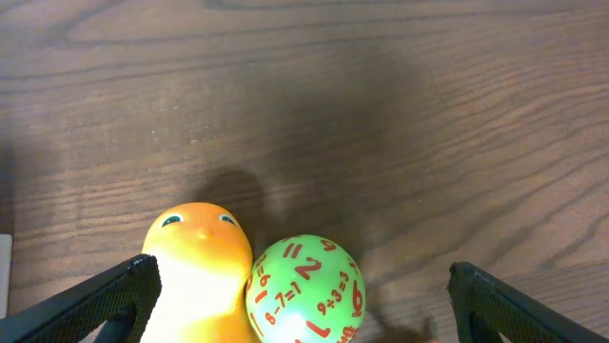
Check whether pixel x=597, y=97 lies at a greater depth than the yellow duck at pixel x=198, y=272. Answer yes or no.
Yes.

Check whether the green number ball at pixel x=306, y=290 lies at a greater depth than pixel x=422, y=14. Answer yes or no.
No.

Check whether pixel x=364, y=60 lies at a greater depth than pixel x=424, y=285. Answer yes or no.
Yes.

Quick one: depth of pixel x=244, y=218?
21.9 cm.

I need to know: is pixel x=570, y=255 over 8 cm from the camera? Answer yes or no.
Yes.

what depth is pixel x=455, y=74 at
24.4 cm.

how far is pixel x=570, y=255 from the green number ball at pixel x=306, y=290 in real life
19.3 cm.

